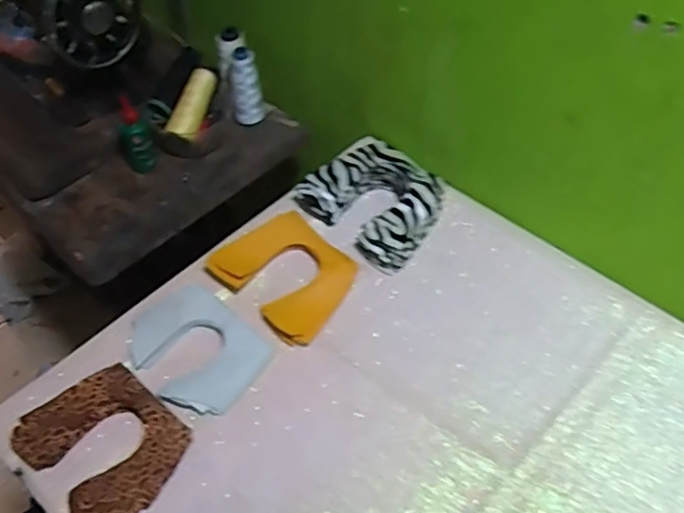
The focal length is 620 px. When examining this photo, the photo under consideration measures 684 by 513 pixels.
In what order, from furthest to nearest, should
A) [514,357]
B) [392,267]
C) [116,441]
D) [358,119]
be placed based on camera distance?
[358,119], [392,267], [514,357], [116,441]

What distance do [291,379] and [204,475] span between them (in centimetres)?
13.5

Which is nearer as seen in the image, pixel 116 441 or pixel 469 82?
pixel 116 441

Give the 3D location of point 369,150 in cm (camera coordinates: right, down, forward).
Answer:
(3.4, -13.7, 81.6)

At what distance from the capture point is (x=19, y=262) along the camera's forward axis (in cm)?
155.0

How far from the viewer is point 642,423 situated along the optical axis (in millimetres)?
641

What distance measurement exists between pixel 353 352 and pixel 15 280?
123.6 cm

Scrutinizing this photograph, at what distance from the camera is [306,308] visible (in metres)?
0.717

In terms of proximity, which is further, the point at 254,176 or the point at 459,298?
the point at 254,176

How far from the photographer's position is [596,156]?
69.6 cm

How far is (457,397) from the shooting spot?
2.161ft

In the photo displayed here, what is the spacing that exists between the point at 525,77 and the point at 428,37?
12.4 cm

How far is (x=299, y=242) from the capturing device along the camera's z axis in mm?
767

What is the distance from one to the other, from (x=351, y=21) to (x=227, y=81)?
21.1 centimetres

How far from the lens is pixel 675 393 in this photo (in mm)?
664

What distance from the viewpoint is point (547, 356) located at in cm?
68.6

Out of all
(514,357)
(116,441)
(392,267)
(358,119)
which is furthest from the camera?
(358,119)

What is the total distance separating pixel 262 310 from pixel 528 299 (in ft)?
1.005

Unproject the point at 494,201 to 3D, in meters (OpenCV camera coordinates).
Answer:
(0.193, -0.069, 0.812)

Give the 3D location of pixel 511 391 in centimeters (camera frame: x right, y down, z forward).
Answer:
(17.4, 14.0, 65.9)

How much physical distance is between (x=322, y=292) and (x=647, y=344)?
1.166 ft

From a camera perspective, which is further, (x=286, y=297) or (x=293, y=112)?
(x=293, y=112)

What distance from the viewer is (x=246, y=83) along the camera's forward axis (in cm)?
89.2
